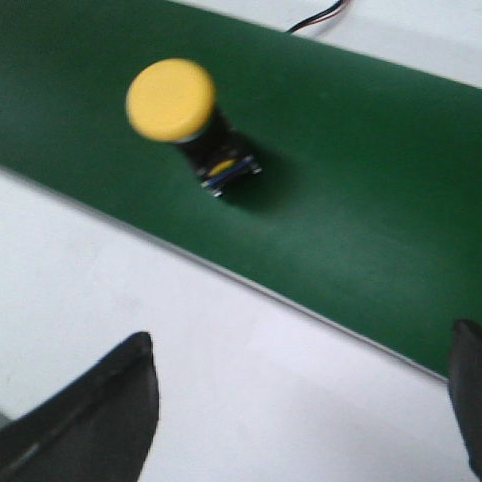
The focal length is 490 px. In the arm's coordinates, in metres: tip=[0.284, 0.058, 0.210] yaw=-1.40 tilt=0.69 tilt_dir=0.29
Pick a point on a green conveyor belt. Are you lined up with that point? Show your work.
Green conveyor belt: at (419, 201)
Spot straight below the gripper: (339, 383)
Error right in the image ≈ 0.047 m
Error up in the image ≈ 0.086 m
Image right, in the arm's axes = (cos(yaw), sin(yaw)) = (cos(-1.40), sin(-1.40)) = (0.170, -0.985)
Image up, in the arm's axes = (-sin(yaw), cos(yaw)) = (0.985, 0.170)
Move = error right · image right + error up · image up = 0.047 · (0.170, -0.985) + 0.086 · (0.985, 0.170) = (0.093, -0.032) m
Goal = tip + move = (0.284, 0.058) + (0.093, -0.032) = (0.377, 0.026) m
Length of the move = √(0.093² + (-0.032)²) = 0.098 m
Lined up (within 0.02 m)? 0.098 ≥ 0.02, so no
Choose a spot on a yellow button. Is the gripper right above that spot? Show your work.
Yellow button: at (172, 94)
Spot straight below the gripper: (339, 383)
Error right in the image ≈ -0.058 m
Error up in the image ≈ 0.110 m
Image right, in the arm's axes = (cos(yaw), sin(yaw)) = (cos(-1.40), sin(-1.40)) = (0.170, -0.985)
Image up, in the arm's axes = (-sin(yaw), cos(yaw)) = (0.985, 0.170)
Move = error right · image right + error up · image up = -0.058 · (0.170, -0.985) + 0.110 · (0.985, 0.170) = (0.098, 0.076) m
Goal = tip + move = (0.284, 0.058) + (0.098, 0.076) = (0.382, 0.134) m
Length of the move = √(0.098² + 0.076²) = 0.124 m
Lined up (within 0.02 m)? 0.124 ≥ 0.02, so no
